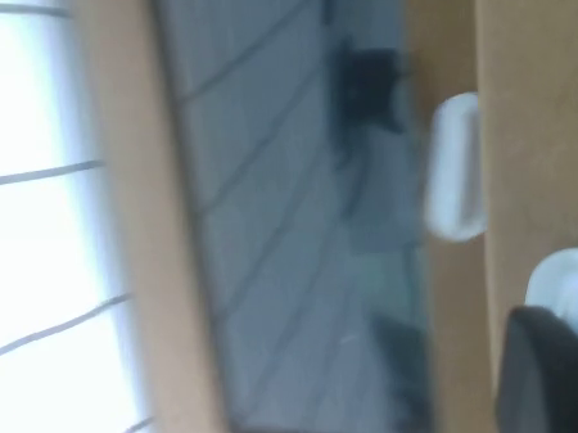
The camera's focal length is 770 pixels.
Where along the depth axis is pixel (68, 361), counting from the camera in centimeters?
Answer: 24.6 centimeters.
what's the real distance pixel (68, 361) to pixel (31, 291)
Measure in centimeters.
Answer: 2.9 centimeters.
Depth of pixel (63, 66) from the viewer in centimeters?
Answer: 24.4 centimeters.
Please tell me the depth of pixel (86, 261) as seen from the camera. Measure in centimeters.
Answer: 25.3 centimeters.
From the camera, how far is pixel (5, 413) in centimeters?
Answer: 22.4 centimeters.
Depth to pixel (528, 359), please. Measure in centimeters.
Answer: 10.4 centimeters.
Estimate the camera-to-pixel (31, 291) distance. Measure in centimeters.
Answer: 23.2 centimeters.
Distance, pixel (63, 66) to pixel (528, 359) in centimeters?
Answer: 18.6 centimeters.
